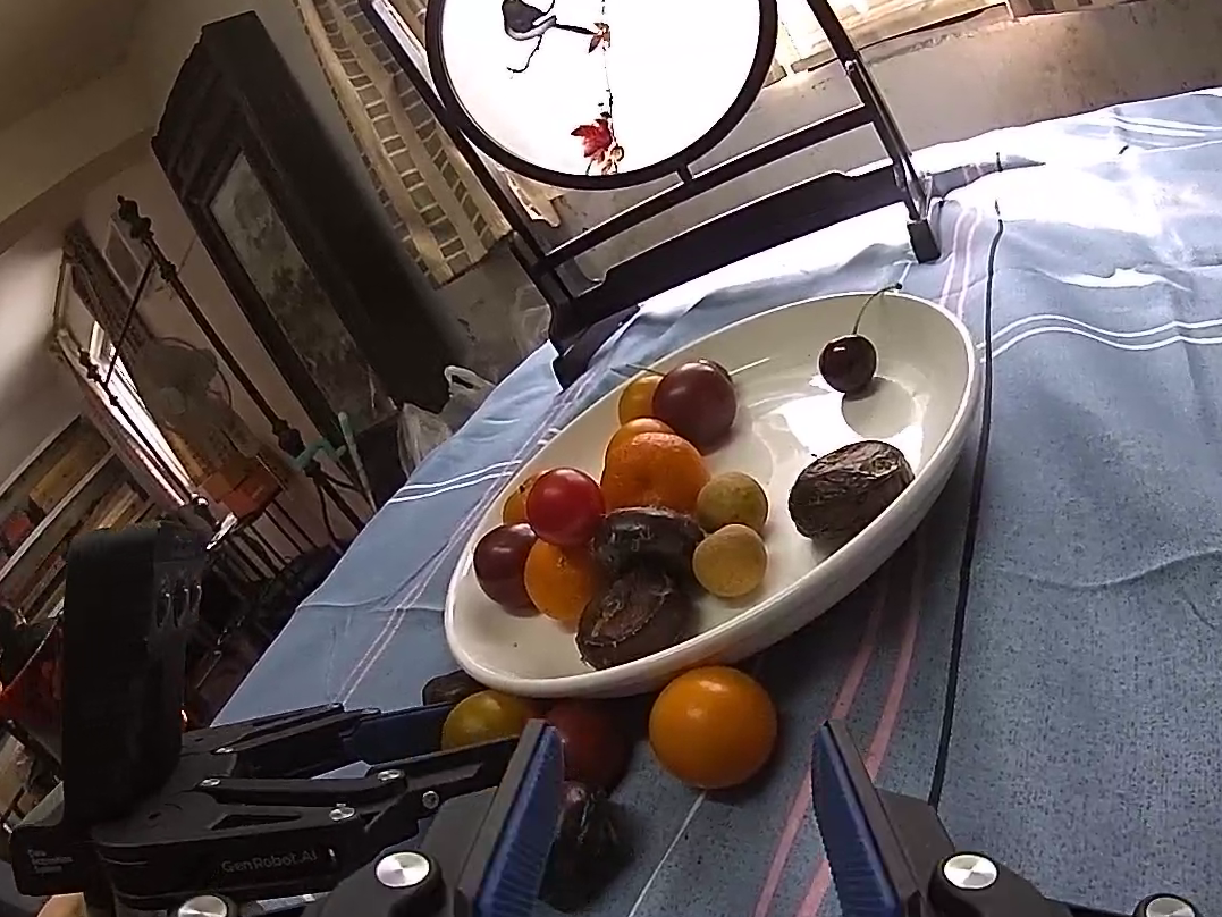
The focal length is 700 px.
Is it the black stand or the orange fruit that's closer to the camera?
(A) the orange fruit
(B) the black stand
A
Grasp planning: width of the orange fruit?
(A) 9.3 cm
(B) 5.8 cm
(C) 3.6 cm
C
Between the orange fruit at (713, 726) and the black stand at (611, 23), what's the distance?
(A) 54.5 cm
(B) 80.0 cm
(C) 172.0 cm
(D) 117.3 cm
A
